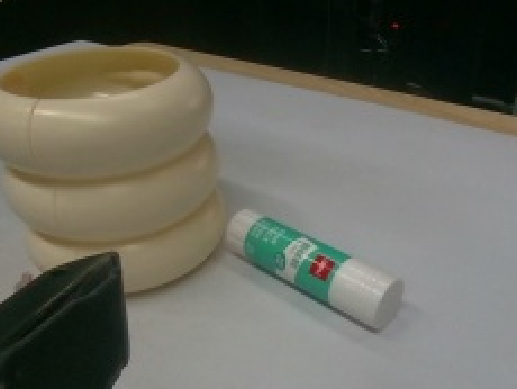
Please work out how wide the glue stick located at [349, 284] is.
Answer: 25 millimeters
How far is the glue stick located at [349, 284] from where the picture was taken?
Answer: 221 millimeters
